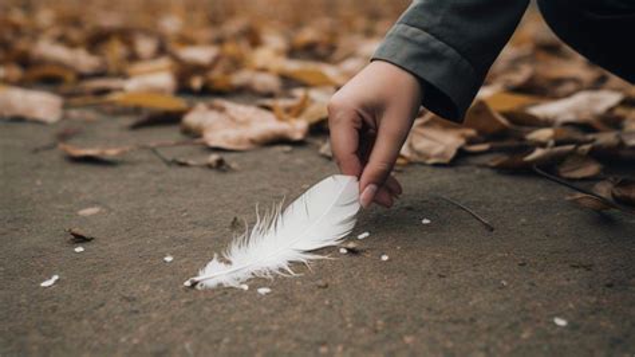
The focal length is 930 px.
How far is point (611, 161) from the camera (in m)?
0.958
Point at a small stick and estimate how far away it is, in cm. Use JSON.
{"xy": [470, 212], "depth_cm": 82.7}
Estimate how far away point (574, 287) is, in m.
0.698
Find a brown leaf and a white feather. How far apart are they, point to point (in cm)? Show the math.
Brown leaf: pixel (240, 126), depth ≈ 110.8 cm
White feather: pixel (287, 235), depth ≈ 79.5 cm
Gap across the image ≈ 12.9 cm
Depth gap = 110.8 − 79.5 = 31.3 cm
Total distance = √(gap across the image² + depth gap²) = √(12.9² + 31.3²) = 33.9 cm
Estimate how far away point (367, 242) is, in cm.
77.9
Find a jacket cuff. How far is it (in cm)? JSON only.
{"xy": [432, 70], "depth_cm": 77.3}
